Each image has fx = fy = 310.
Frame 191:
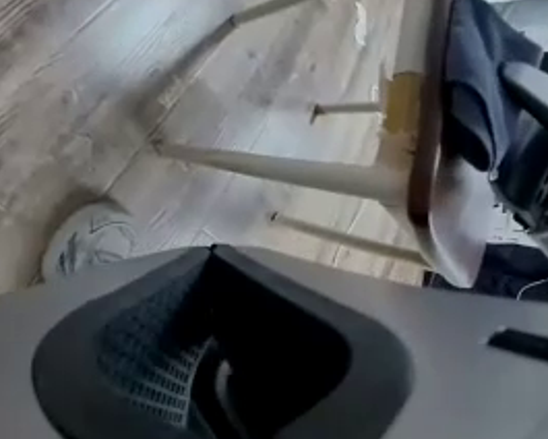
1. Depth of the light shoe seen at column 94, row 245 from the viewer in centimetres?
43.2 cm
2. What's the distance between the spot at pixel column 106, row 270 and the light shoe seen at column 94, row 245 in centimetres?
40.1 cm
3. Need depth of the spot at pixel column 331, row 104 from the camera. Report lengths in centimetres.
82.9 cm
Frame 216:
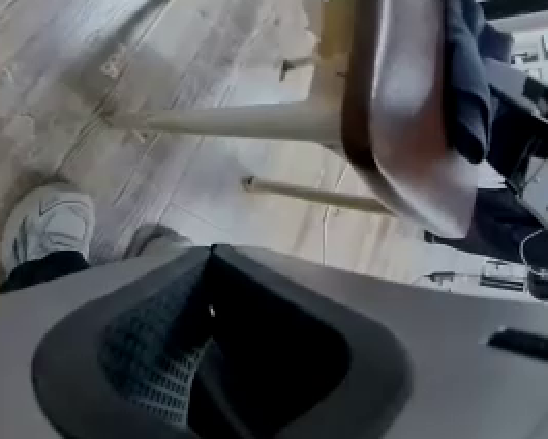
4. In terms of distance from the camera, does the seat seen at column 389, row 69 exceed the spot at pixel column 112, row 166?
no
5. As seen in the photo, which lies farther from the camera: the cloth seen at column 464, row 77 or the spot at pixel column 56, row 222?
the spot at pixel column 56, row 222
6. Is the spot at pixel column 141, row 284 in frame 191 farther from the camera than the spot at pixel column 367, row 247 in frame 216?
no
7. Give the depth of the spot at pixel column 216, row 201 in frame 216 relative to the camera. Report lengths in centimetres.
62.0 cm
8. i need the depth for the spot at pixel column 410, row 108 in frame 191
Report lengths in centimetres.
24.1 cm
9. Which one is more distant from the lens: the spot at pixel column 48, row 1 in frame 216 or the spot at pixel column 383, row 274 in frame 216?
the spot at pixel column 383, row 274 in frame 216
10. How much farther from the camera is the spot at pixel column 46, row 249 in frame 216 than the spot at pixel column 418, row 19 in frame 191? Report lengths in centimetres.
9.6 cm
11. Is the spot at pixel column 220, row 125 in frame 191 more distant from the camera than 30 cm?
yes
